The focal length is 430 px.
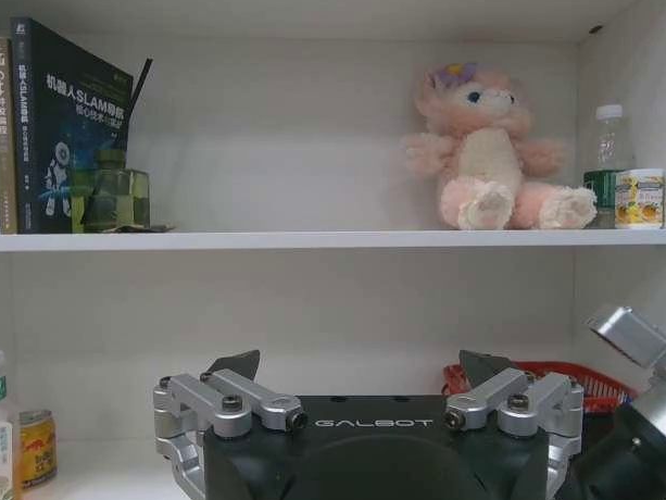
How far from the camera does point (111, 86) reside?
0.654 m

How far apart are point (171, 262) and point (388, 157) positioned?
0.405 m

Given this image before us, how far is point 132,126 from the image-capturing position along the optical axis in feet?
2.314

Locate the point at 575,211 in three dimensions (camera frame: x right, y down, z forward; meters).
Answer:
(0.309, -0.049, 0.540)

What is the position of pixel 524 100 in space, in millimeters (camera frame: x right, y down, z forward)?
(300, -234, 667)

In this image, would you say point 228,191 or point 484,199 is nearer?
point 484,199

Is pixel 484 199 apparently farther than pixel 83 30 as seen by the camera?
No

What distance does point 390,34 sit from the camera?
2.271ft

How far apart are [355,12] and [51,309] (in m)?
0.674

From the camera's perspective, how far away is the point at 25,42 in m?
0.514

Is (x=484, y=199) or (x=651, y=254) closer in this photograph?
(x=484, y=199)

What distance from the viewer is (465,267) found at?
739mm

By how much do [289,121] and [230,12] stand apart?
17.6 cm

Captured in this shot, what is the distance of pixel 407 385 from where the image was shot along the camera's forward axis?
2.425 ft

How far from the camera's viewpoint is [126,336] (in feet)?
2.345

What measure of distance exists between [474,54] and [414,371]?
0.551 metres

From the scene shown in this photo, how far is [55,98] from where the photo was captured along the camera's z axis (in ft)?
1.812
